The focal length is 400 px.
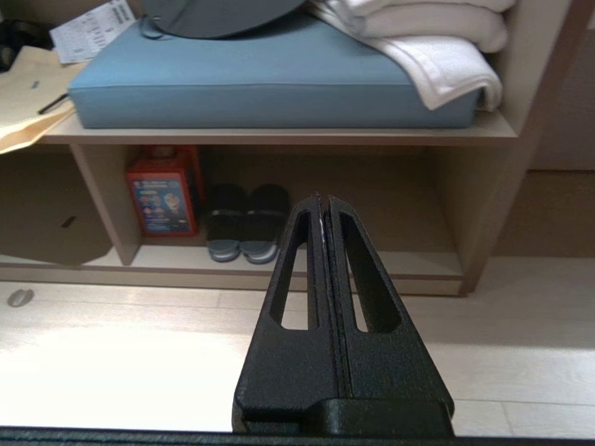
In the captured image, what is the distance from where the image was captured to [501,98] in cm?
74.3

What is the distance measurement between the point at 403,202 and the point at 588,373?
1.782ft

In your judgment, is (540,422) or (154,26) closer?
(540,422)

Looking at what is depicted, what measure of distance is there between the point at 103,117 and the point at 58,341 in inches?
20.20

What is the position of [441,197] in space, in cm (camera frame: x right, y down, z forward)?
(37.7, -6.8, 107.5)

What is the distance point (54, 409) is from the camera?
766mm

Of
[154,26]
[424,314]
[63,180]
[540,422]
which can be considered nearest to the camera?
[540,422]

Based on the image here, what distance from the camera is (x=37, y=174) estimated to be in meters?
1.214

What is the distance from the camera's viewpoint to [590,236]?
1069mm

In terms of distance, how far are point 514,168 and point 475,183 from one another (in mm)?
137

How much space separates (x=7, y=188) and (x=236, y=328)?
84.2cm

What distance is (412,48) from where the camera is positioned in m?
0.689

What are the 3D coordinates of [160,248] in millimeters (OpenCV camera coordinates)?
(-337, 63, 991)

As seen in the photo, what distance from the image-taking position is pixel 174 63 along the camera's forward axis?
72.2 centimetres

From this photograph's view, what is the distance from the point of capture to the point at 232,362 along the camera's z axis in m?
0.836

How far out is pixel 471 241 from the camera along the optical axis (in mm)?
869

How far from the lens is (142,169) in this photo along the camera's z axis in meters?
0.915

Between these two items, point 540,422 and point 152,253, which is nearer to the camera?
point 540,422

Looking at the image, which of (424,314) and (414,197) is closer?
(424,314)

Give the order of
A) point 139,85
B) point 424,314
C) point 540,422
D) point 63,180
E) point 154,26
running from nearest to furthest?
point 139,85 → point 540,422 → point 154,26 → point 424,314 → point 63,180

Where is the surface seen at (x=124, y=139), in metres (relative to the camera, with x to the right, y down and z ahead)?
(-0.315, -0.153, 0.731)

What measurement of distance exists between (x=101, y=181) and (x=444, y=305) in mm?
796

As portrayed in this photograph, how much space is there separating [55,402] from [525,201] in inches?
49.74
